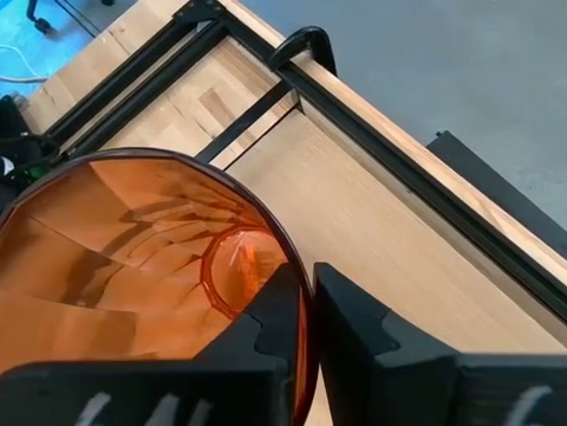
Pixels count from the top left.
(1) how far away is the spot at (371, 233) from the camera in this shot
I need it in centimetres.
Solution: 24.7 centimeters
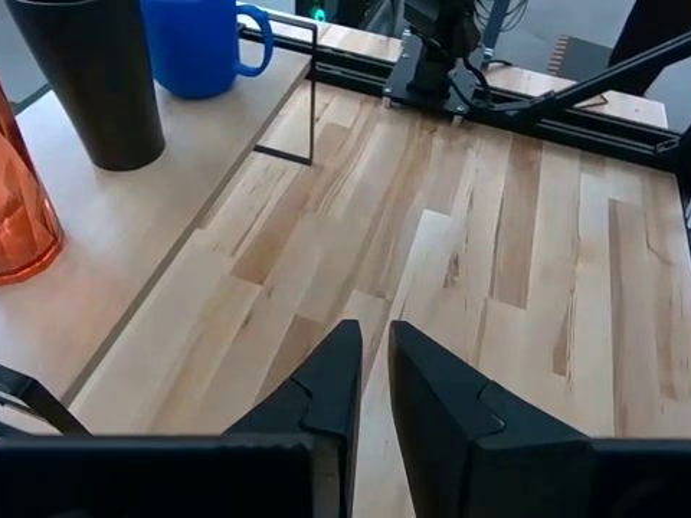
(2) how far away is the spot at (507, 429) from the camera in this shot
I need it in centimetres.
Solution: 6.0 centimeters
